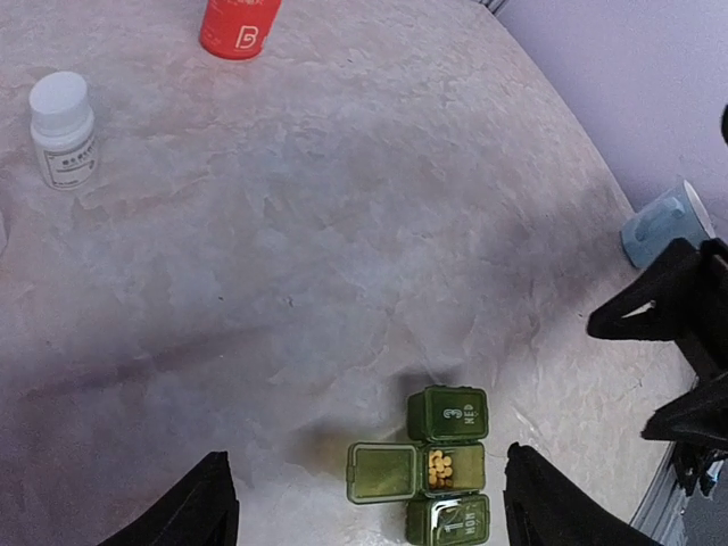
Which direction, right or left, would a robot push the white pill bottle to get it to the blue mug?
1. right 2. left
1.

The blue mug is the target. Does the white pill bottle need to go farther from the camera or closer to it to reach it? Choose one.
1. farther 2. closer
1.

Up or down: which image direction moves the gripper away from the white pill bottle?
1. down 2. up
1.

